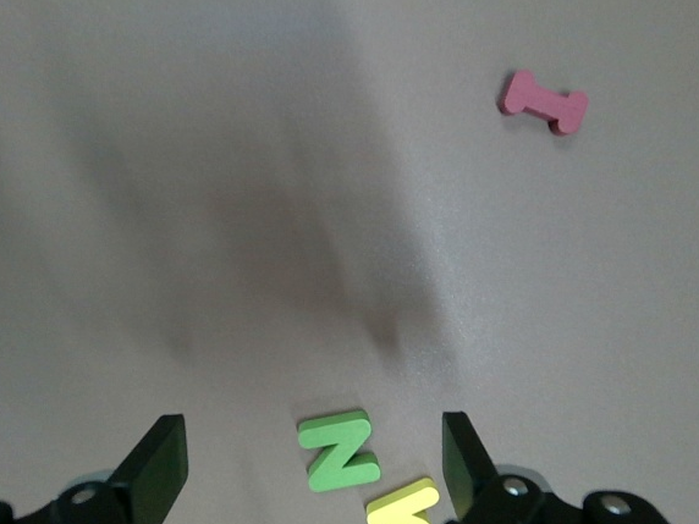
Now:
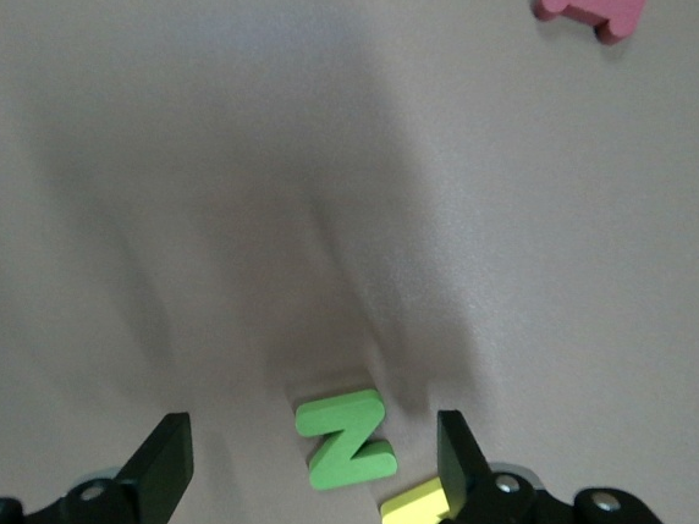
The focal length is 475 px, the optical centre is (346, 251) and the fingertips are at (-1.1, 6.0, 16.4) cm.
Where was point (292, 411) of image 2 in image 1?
[296, 427]
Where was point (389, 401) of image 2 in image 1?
[375, 421]
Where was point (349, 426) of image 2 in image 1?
[342, 440]
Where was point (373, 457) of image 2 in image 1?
[361, 466]
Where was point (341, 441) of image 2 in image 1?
[335, 453]
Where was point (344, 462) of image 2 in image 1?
[337, 469]
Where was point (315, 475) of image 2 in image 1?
[313, 480]
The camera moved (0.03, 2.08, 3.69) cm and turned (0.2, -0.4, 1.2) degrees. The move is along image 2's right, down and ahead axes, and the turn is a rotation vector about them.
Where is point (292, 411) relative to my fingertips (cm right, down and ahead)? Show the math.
In image 1: (296, 427)
Lens distortion: small
Corrected for the turn = (296, 427) rotated by (-0.2, 0.4, -1.2) degrees = (303, 430)
Parallax in y = 430 - 411 = 19 px
Pixels from centre = 430 - 251 = 179 px
Depth = (focal length · move down - pixels from centre · move ahead) / parallax = (475 · 2.08 - 179 · 3.69) / 19 = (988 - 660.51) / 19 = 327.49 / 19 = 17.2 cm
Right of the camera = (x - centre x) · depth / focal length = (292 - 346) · 17.2 / 475 = -2.0 cm
Down from the camera = (y - centre y) · depth / focal length = (411 - 251) · 17.2 / 475 = 5.8 cm
Offset = (right, down, depth) - fingertips = (-2.0, 5.8, 17.2) - (-1.1, 6.0, 16.4) = (-0.9, -0.2, 0.8) cm
Between the fingers? maybe
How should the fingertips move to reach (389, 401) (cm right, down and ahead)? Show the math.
In image 1: (375, 421)
Lens distortion: small
Corrected for the turn = (375, 421) rotated by (-0.2, 0.4, -1.2) degrees = (382, 422)
Parallax in y = 422 - 401 = 21 px
Pixels from centre = 422 - 251 = 171 px
Depth = (focal length · move down - pixels from centre · move ahead) / parallax = (475 · 2.08 - 171 · 3.69) / 21 = (988 - 630.99) / 21 = 357.01 / 21 = 17.0 cm
Right of the camera = (x - centre x) · depth / focal length = (389 - 346) · 17.0 / 475 = 1.5 cm
Down from the camera = (y - centre y) · depth / focal length = (401 - 251) · 17.0 / 475 = 5.4 cm
Offset = (right, down, depth) - fingertips = (1.5, 5.4, 17.0) - (-1.1, 6.0, 16.4) = (2.6, -0.6, 0.6) cm
Between the fingers? maybe
